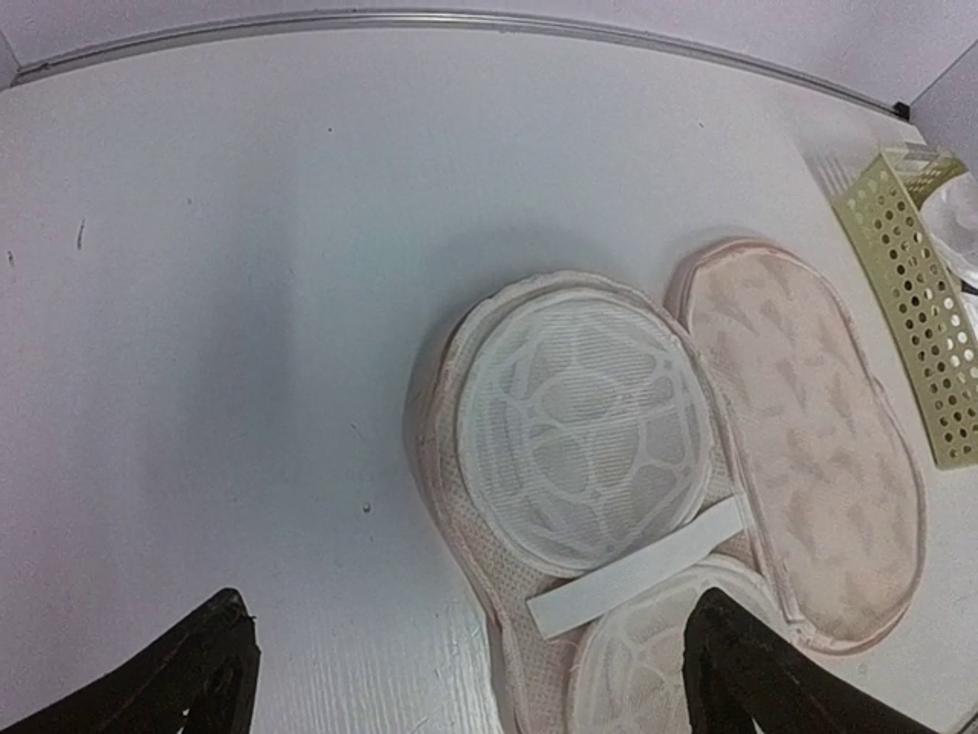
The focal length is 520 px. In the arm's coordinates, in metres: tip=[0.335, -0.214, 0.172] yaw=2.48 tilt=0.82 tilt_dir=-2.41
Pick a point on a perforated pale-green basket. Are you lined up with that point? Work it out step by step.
Perforated pale-green basket: at (911, 282)
Going straight down, the gripper lands at: (409, 578)
Gap right in the image ≈ 0.391 m
Gap up in the image ≈ 0.193 m
Image right, in the arm's axes = (cos(yaw), sin(yaw)) = (cos(2.48), sin(2.48)) = (-0.789, 0.614)
Image up, in the arm's axes = (-sin(yaw), cos(yaw)) = (-0.614, -0.789)
Move = gap right × image right + gap up × image up = 0.391 × (-0.789, 0.614) + 0.193 × (-0.614, -0.789) = (-0.427, 0.088) m
New position = tip + move = (0.335, -0.214) + (-0.427, 0.088) = (-0.092, -0.126) m
Length of the move = √((-0.427)² + 0.088²) = 0.436 m
Lined up (within 0.02 m)? 0.436 ≥ 0.02, so no
